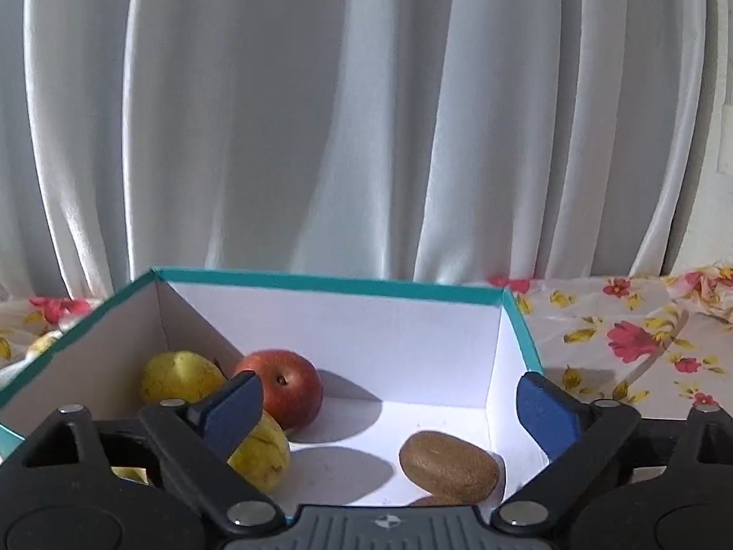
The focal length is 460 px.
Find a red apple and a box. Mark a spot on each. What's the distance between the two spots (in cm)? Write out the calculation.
Red apple: pixel (290, 380), depth ≈ 31.6 cm
Box: pixel (404, 358), depth ≈ 35.1 cm
Difference in the image plane ≈ 8.2 cm
Depth difference = 35.1 - 31.6 = 3.5 cm
Straight-line distance = √(difference in the image plane² + depth difference²) = √(8.2² + 3.5²) = 8.9 cm
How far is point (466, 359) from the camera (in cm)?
34.5
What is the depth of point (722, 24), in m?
0.429
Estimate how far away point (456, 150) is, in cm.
49.8
